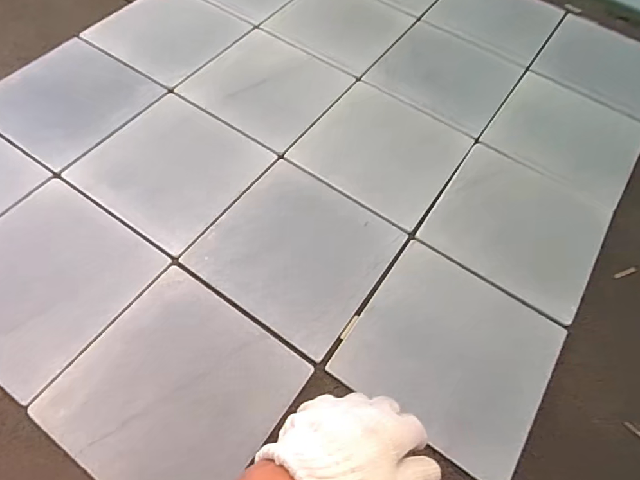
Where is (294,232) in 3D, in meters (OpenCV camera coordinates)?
(-0.048, -0.012, 0.786)

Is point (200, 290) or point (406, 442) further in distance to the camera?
point (200, 290)

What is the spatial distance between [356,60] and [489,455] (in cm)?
90.3

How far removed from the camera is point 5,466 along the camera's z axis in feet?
1.752

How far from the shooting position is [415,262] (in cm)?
76.0

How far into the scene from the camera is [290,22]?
1.126m

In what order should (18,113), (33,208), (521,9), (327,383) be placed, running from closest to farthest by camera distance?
(327,383), (33,208), (18,113), (521,9)

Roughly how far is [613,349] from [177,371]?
91.8 centimetres

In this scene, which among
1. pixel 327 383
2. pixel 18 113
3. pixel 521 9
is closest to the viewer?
pixel 327 383

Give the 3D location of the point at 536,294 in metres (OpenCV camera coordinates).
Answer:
(0.414, 0.106, 0.818)

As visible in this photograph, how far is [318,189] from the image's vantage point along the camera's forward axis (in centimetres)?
83.8

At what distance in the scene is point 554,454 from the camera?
611mm

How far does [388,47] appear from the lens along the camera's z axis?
3.555 ft

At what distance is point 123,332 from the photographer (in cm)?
64.4

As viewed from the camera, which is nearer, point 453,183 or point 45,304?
point 45,304

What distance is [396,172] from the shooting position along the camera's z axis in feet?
2.888

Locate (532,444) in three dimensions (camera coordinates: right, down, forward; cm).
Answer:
(31.4, 30.5, 62.3)

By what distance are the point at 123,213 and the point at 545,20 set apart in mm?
1235

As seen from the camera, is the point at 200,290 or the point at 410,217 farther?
the point at 410,217

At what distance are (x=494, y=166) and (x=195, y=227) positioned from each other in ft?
2.070

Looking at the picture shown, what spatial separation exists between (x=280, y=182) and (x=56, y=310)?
0.450 meters

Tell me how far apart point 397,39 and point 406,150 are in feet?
1.217

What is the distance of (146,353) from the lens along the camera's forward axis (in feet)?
2.073
